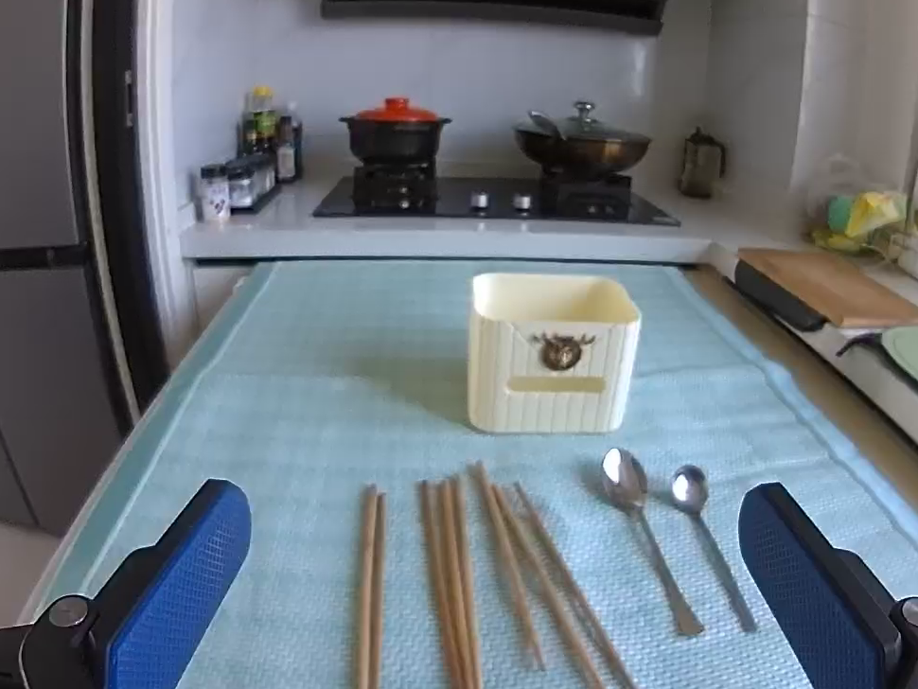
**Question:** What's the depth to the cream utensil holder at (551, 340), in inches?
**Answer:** 21.2 in or so.

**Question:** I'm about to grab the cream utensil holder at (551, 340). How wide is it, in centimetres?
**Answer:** The cream utensil holder at (551, 340): about 16.0 cm.

